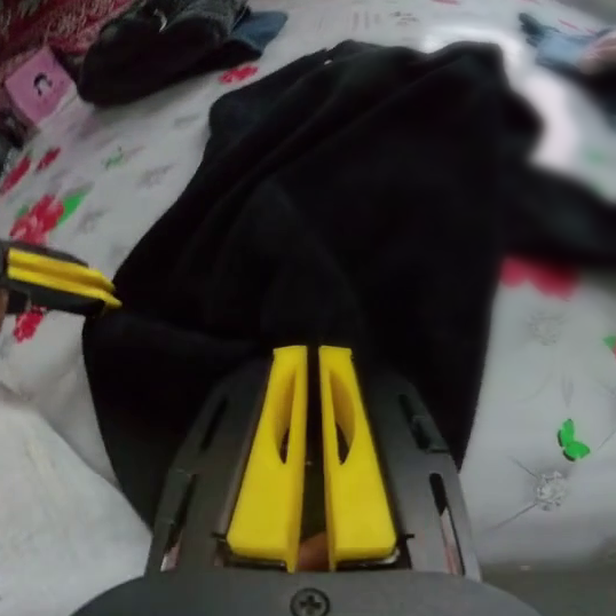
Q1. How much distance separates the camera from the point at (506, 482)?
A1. 20.3cm

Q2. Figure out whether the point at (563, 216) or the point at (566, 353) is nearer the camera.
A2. The point at (566, 353)

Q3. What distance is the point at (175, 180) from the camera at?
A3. 41.8cm

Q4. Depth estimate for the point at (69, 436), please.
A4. 27.5cm

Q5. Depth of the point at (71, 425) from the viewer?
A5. 28.3cm

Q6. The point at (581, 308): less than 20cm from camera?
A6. No

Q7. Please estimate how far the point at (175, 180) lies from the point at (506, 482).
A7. 51.8cm

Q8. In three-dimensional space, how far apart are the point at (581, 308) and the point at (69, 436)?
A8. 55.9cm

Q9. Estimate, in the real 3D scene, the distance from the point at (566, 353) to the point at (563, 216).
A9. 15.4cm

